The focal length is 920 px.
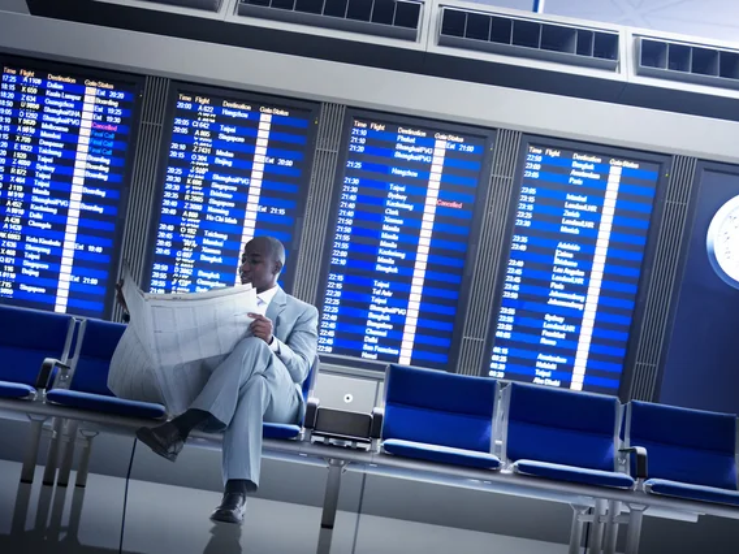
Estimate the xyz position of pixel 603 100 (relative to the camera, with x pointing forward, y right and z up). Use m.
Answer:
(6.37, 1.62, 1.22)

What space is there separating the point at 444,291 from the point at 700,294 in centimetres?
172

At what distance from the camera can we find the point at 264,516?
4.95 metres

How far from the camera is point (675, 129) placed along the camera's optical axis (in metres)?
6.14

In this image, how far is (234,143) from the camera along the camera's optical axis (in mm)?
6228

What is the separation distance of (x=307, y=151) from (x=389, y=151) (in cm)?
55

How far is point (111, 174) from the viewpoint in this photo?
6205mm

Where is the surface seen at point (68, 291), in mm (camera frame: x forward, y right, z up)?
(6172, -2011, -100)

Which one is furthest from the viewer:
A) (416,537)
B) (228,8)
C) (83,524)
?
(228,8)

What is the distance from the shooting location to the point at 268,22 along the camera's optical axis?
6148mm

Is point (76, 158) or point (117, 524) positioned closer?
point (117, 524)

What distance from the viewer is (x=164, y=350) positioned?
13.3 feet

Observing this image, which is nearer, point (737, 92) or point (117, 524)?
point (117, 524)

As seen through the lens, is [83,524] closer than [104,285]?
Yes

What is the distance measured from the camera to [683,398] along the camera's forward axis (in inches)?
242

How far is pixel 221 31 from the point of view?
6244 millimetres

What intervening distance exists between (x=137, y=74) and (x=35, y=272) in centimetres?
149

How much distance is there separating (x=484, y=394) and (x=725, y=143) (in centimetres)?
244

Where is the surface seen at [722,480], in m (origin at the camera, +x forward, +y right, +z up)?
(5.30, 2.03, -1.17)

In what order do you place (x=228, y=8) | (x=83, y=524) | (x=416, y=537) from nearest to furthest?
(x=83, y=524) < (x=416, y=537) < (x=228, y=8)

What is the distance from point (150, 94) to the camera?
6192mm

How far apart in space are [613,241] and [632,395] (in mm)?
1043

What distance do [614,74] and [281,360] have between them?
10.4 feet
